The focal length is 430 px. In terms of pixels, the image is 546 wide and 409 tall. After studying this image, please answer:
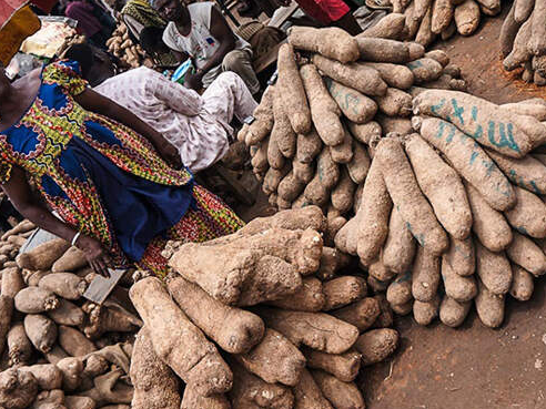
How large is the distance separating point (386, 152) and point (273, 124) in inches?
48.4

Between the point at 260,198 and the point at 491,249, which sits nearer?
the point at 491,249

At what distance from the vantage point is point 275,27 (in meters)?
6.34

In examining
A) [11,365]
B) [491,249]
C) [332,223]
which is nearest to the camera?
[491,249]

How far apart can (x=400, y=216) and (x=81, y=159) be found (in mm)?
2088

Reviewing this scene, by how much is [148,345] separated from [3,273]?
3155mm

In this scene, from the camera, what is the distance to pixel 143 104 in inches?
163

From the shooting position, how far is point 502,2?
4224 mm

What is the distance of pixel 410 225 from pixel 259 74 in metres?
4.25

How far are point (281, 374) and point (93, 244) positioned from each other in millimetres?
1794

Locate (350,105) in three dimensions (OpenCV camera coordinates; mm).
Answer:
(515, -660, 2896)

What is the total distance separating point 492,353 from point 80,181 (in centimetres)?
268

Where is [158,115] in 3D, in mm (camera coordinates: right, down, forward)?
(-1138, -879, 4258)

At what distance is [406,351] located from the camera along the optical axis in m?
2.51

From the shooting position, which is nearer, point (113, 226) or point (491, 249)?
point (491, 249)

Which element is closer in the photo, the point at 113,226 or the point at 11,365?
the point at 113,226

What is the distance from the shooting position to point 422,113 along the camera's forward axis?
8.52 ft

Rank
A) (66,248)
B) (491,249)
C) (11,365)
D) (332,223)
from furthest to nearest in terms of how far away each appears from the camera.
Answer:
(66,248), (11,365), (332,223), (491,249)

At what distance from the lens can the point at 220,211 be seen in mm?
3575

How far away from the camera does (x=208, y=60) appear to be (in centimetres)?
580

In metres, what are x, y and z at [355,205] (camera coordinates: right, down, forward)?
(0.60, 0.01, 3.14)

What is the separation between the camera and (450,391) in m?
2.20

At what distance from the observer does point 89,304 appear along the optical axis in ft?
13.9
